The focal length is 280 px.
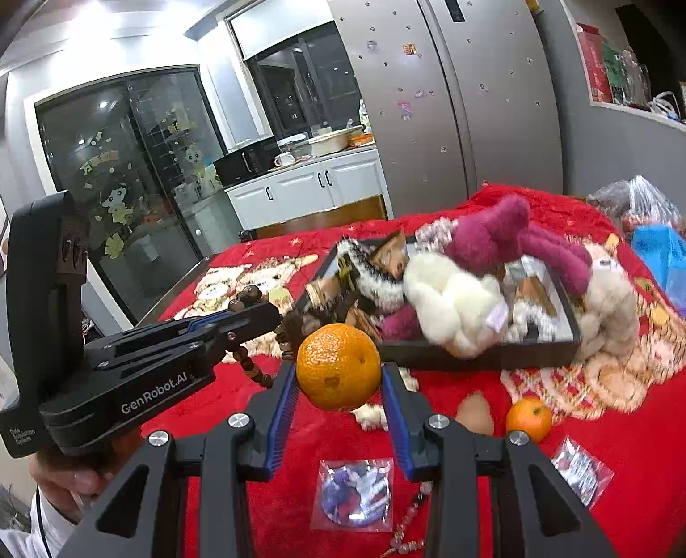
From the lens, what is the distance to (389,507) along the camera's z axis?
0.148m

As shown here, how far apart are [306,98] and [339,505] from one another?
7.968 feet

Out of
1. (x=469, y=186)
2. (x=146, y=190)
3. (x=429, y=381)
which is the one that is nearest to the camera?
(x=429, y=381)

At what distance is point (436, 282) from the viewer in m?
0.220

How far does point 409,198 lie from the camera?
1.293 m

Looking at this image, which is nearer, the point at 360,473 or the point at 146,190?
the point at 360,473

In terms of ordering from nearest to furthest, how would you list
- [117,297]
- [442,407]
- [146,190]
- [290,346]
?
[442,407] < [290,346] < [117,297] < [146,190]

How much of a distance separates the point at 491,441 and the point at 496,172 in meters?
1.310

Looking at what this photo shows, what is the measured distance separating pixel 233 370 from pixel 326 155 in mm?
1714

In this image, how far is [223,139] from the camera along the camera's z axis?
209.8 centimetres

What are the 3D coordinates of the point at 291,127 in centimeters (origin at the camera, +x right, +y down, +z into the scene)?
(-43.8, -131.6, 209.0)

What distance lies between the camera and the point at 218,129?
6.726 ft

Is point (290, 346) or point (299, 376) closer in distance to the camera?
point (299, 376)

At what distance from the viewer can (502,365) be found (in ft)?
0.696

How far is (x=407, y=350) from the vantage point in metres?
0.237

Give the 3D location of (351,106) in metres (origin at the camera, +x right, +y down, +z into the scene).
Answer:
(0.075, -1.338, 1.833)

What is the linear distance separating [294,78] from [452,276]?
2348mm

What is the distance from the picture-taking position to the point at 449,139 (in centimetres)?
105.4

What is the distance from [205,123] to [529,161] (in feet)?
8.113

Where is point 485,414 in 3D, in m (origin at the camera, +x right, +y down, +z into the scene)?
(0.106, 0.098, 0.166)

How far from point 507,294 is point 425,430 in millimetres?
281

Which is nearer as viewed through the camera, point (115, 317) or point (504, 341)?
point (504, 341)

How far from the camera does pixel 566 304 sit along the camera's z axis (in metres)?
0.210
